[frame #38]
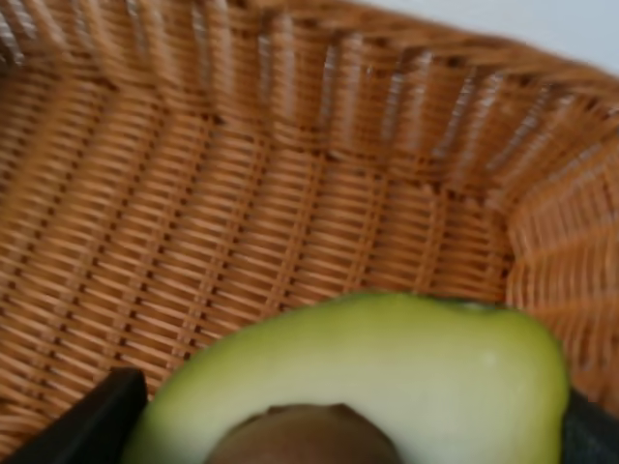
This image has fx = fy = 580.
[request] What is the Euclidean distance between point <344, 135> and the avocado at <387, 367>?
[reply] 14.9 centimeters
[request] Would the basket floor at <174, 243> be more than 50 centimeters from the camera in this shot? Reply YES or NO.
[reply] NO
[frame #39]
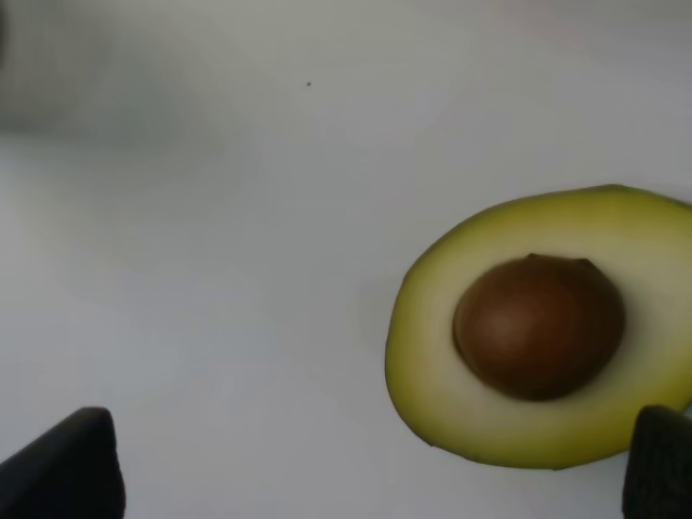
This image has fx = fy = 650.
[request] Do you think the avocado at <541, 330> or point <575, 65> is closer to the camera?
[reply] The avocado at <541, 330>
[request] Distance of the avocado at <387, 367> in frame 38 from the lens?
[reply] 8.9 centimeters
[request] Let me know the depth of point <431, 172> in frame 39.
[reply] 18.7 centimeters
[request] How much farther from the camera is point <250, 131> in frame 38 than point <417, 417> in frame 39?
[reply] 8.0 centimeters
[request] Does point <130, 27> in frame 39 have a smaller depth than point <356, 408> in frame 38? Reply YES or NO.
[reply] NO
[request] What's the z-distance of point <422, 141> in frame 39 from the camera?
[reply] 18.6 centimeters
